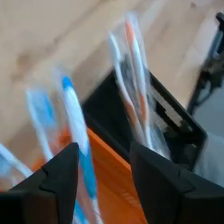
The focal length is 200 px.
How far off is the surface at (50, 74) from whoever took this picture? 9.7 in
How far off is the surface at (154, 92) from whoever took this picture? 10.7 in
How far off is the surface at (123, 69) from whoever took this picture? 9.1 in
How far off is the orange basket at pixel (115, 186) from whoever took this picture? 8.9 in
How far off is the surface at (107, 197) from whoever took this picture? 9.2 in
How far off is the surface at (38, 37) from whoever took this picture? 9.9 in
